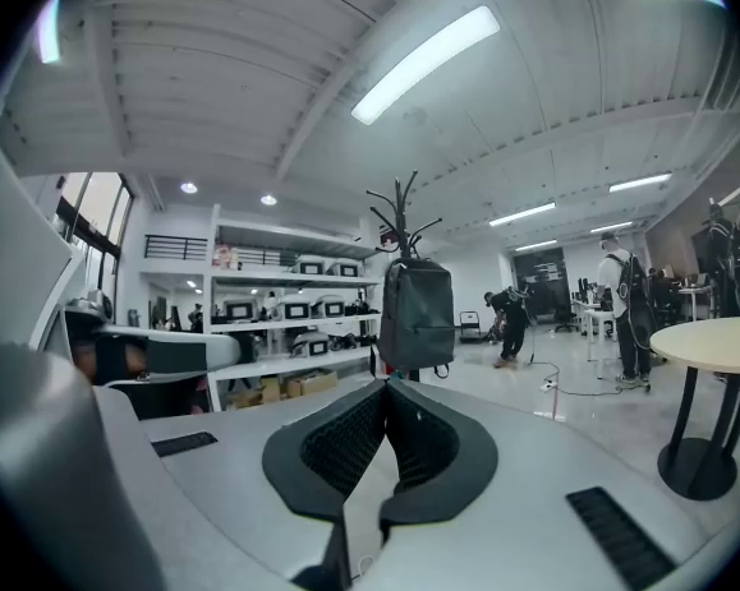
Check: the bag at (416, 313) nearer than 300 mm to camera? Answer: no
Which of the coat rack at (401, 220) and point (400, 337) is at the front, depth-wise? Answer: That's point (400, 337).
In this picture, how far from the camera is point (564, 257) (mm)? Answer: Maybe 3538 mm.
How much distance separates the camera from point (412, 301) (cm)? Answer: 65.9 cm.
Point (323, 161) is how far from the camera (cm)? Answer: Approximately 202.2 cm.
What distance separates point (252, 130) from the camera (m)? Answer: 1.383 m from the camera.
